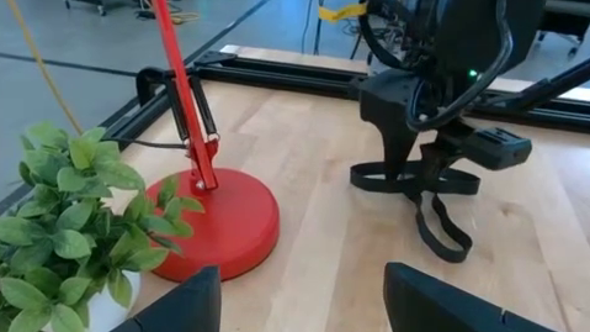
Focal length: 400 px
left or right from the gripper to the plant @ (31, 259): left
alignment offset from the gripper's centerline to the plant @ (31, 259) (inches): left 5; down 2
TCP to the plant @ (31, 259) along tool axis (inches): 4
